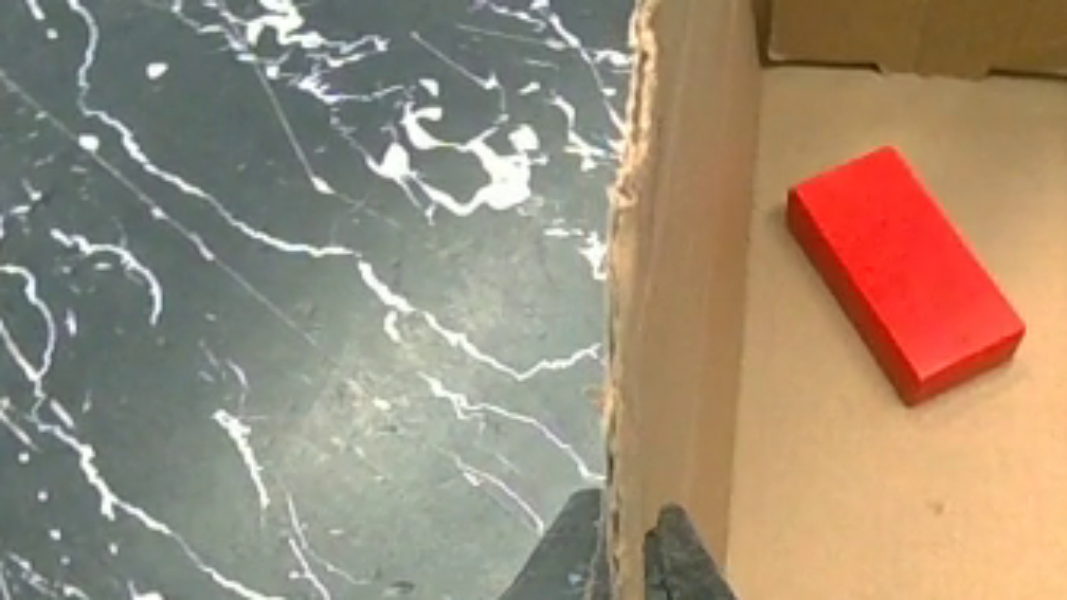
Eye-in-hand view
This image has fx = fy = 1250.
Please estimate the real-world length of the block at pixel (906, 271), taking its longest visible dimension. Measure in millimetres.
approx. 58 mm
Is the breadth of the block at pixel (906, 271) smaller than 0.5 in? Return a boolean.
false
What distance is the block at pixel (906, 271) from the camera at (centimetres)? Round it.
approx. 28 cm
